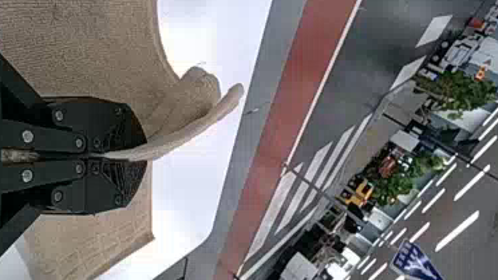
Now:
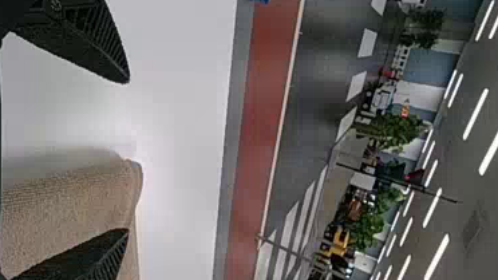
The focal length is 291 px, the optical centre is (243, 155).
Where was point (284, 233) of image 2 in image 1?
[310, 169]
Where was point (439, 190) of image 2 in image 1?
[487, 167]
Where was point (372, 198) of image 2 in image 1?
[409, 161]
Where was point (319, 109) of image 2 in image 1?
[383, 46]
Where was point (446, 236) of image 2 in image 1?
[475, 213]
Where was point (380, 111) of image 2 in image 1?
[451, 68]
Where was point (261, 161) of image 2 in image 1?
[305, 87]
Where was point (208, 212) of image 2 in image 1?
[241, 66]
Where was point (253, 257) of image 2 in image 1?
[274, 182]
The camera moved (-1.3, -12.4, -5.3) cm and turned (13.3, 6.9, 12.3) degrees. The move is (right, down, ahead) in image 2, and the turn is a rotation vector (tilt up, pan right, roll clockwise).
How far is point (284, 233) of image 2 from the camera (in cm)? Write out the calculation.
Match in image 1: (310, 169)
Lens distortion: small
Without the rotation = (310, 169) rotated by (-13.3, -6.9, -12.3) degrees = (284, 226)
Disparity in y = 226 - 233 = -7 px, too small to triangulate
Depth ≈ 495.0 cm
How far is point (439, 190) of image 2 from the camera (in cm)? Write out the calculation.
Match in image 1: (487, 167)
Lens distortion: small
Without the rotation = (487, 167) rotated by (-13.3, -6.9, -12.3) degrees = (440, 186)
Disparity in y = 186 - 190 = -4 px, too small to triangulate
Depth ≈ 801.5 cm
